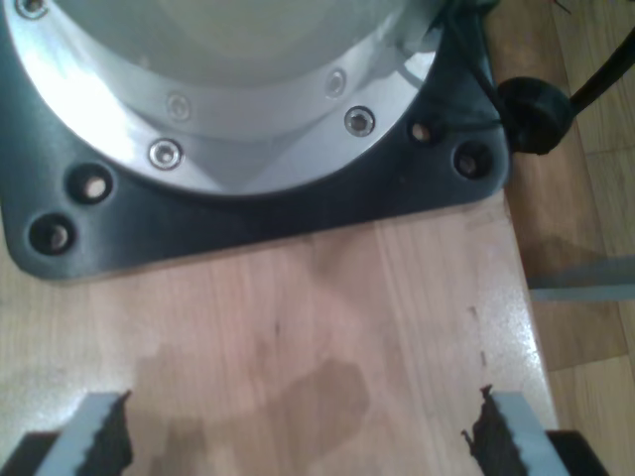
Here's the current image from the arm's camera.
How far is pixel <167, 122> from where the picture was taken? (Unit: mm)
I'd estimate 127 millimetres.
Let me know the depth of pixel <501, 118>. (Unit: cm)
Somewhere near 18.4 centimetres.
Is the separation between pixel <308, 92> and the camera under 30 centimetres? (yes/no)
Yes.
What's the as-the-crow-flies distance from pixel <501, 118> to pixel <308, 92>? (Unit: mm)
Close to 96 millimetres.
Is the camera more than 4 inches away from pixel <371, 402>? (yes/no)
Yes.
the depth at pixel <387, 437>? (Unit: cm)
It's 18.1 centimetres away.
